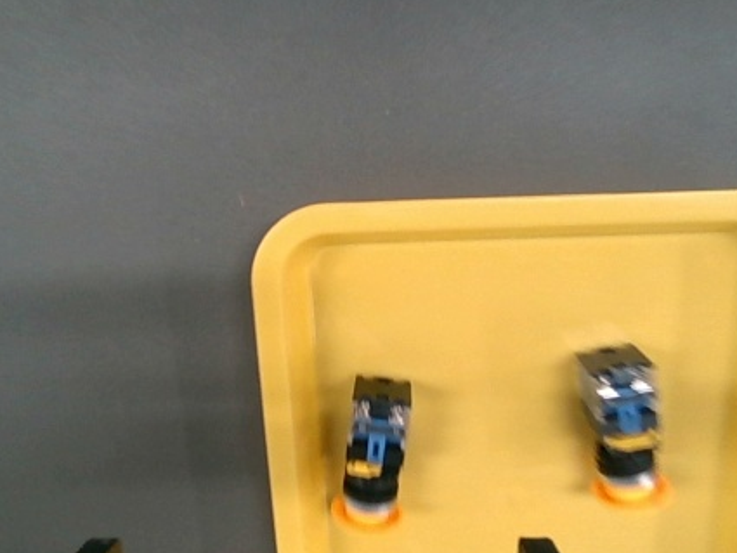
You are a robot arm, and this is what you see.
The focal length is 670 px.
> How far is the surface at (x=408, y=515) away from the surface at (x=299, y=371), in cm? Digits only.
11.1
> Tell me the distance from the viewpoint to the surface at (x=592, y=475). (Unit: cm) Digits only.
36.8
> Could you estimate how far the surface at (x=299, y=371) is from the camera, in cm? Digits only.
34.1
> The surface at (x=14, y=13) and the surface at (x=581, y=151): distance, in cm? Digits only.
28.2
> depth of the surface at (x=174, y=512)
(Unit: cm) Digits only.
38.3
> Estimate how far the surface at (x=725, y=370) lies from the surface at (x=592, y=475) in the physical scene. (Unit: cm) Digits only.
8.9
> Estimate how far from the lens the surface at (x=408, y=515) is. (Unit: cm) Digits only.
37.6
